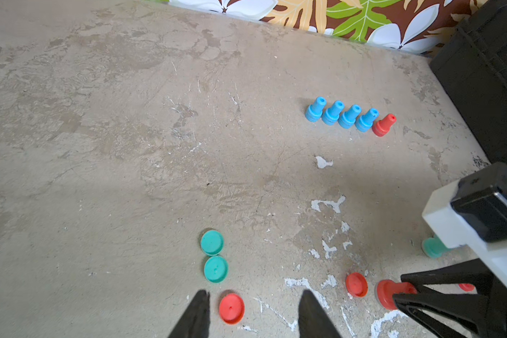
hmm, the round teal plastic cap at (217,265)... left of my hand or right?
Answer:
left
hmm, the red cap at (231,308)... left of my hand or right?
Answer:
left
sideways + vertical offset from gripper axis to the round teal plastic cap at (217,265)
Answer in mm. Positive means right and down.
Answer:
-43, 123
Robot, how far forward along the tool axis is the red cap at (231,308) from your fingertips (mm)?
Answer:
101
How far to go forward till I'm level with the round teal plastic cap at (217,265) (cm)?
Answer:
13
